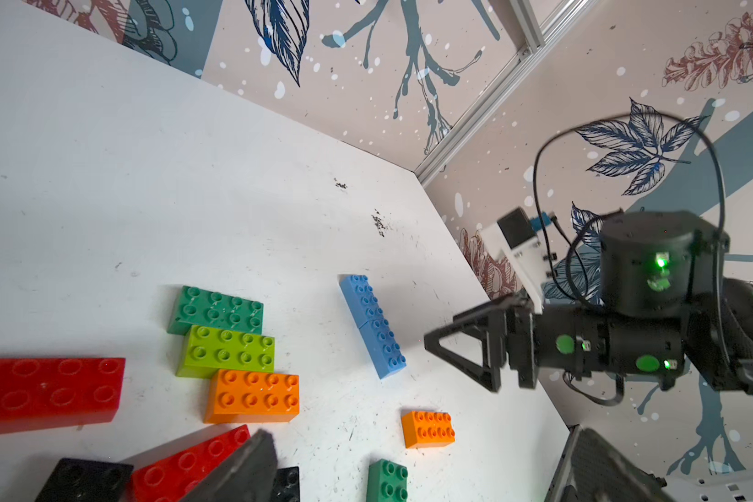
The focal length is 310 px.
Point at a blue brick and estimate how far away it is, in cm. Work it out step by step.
Pixel: (362, 302)
Opposite edges: (351, 275), (370, 320)
Apparent size = sqrt((370 - 351)^2 + (320 - 275)^2) = 49 px
Actual size: about 6.0 cm
Depth = focal length * actual size / apparent size = 310 * 6.0 / 49 = 38.0 cm
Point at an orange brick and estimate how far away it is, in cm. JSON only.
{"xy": [255, 397], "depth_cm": 23.6}
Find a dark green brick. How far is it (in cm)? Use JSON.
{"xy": [386, 483], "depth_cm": 27.3}
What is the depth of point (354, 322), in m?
0.389
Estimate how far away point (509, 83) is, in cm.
77.8
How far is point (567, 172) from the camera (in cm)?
69.6
